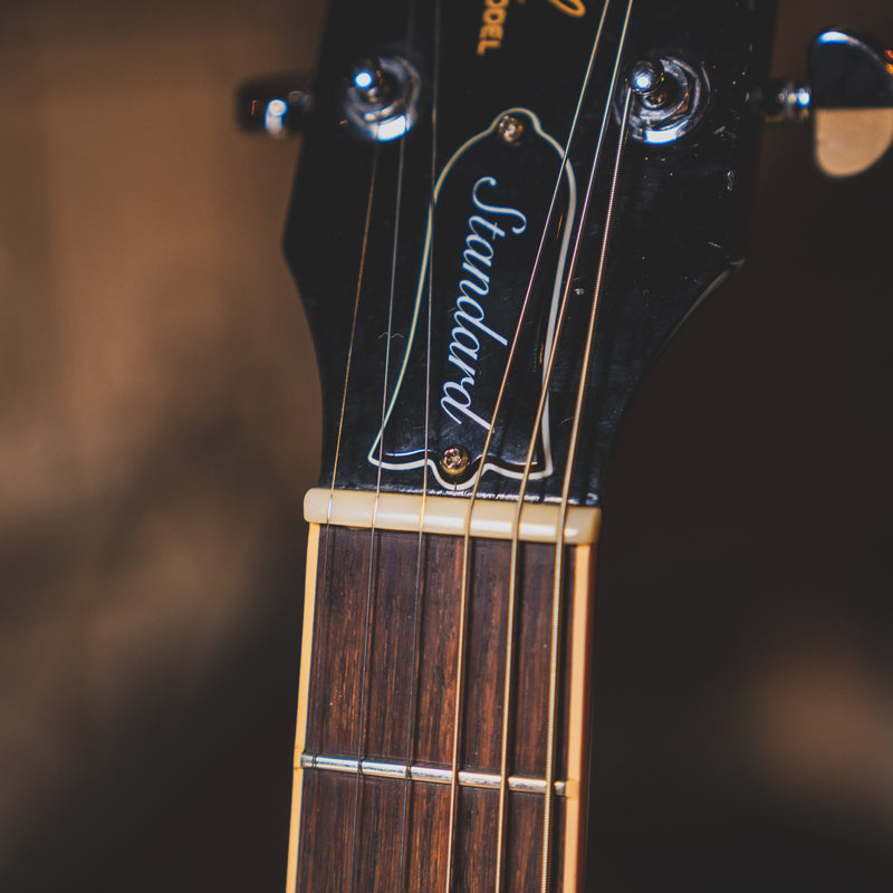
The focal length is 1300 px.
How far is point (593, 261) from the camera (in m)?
0.199
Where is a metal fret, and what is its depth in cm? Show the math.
Position in the image: (423, 774)
Edge pixels: (300, 760), (564, 789)
Apparent span = √((564 - 300)² + (789 - 760)²) = 266 px
Actual span ≈ 4.0 cm
Depth = focal length · actual span / apparent span = 1300 · 4.0 / 266 = 19.5 cm
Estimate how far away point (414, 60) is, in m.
0.220
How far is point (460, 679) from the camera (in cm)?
19.3
